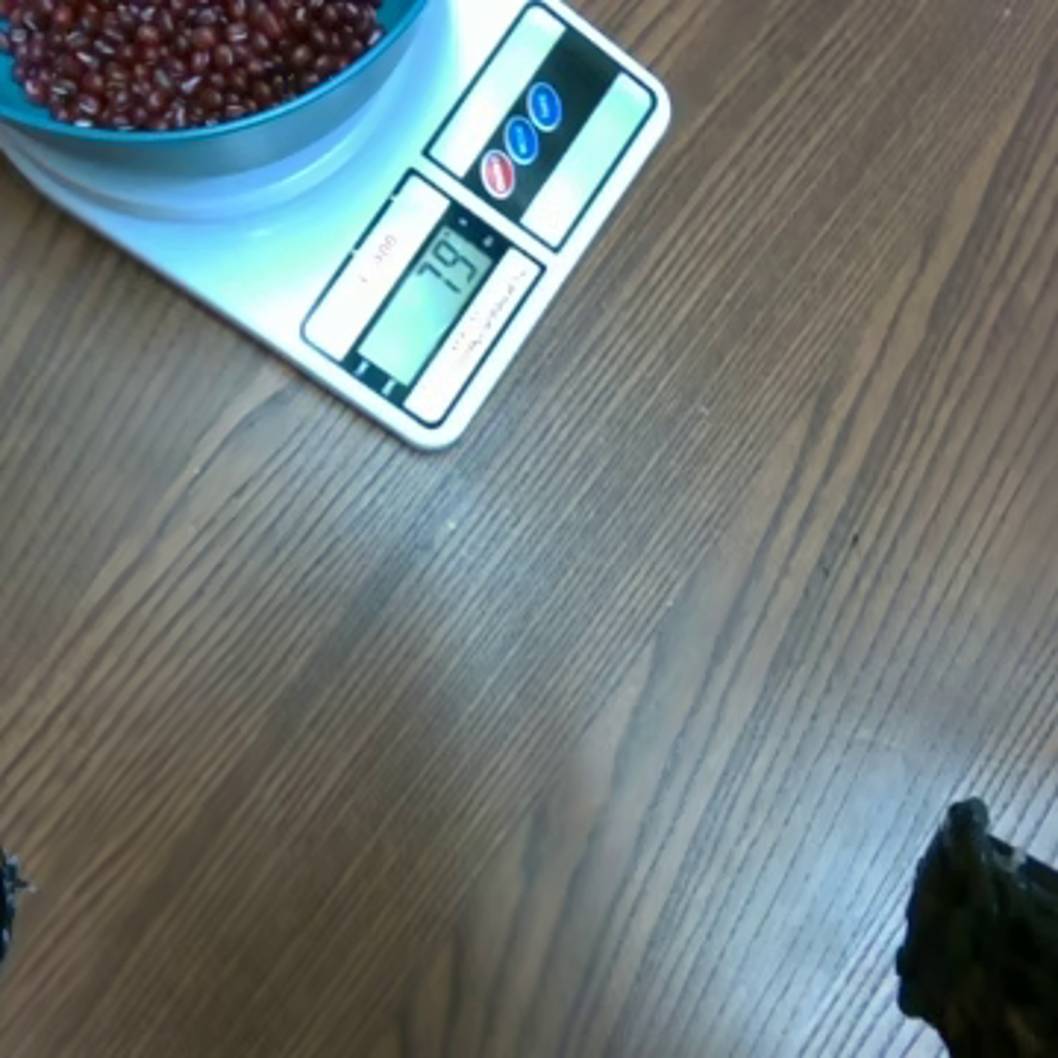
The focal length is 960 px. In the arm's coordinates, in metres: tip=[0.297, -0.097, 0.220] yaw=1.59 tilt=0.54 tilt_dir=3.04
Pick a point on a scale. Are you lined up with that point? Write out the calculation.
Scale: pixel (383, 251)
Spot straight below the gripper: (422, 685)
Gap right in the picture ≈ -0.015 m
Gap up in the picture ≈ 0.141 m
Picture right, in the arm's axes = (cos(yaw), sin(yaw)) = (cos(1.59), sin(1.59)) = (-0.019, 1.000)
Picture up, in the arm's axes = (-sin(yaw), cos(yaw)) = (-1.000, -0.019)
Move = gap right * picture right + gap up * picture up = -0.015 * (-0.019, 1.000) + 0.141 * (-1.000, -0.019) = (-0.141, -0.018) m
New position = tip + move = (0.297, -0.097) + (-0.141, -0.018) = (0.156, -0.115) m
Length of the move = sqrt((-0.141)^2 + (-0.018)^2) = 0.142 m
Lined up (within 0.02 m)? 0.142 >= 0.02, so no
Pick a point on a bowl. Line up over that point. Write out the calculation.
Bowl: pixel (180, 151)
Spot straight below the gripper: (422, 685)
Gap right in the picture ≈ -0.064 m
Gap up in the picture ≈ 0.139 m
Picture right, in the arm's axes = (cos(yaw), sin(yaw)) = (cos(1.59), sin(1.59)) = (-0.019, 1.000)
Picture up, in the arm's axes = (-sin(yaw), cos(yaw)) = (-1.000, -0.019)
Move = gap right * picture right + gap up * picture up = -0.064 * (-0.019, 1.000) + 0.139 * (-1.000, -0.019) = (-0.138, -0.067) m
New position = tip + move = (0.297, -0.097) + (-0.138, -0.067) = (0.159, -0.164) m
Length of the move = sqrt((-0.138)^2 + (-0.067)^2) = 0.153 m
Lined up already (within 0.02 m)? 0.153 >= 0.02, so no
